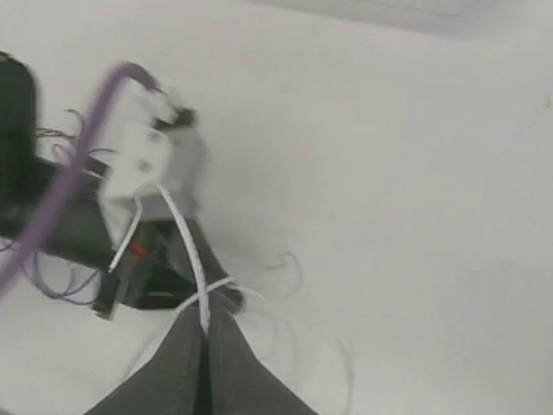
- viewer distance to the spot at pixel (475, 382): 18.0 inches
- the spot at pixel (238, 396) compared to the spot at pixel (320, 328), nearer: The spot at pixel (238, 396)
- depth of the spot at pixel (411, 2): 22.6 inches
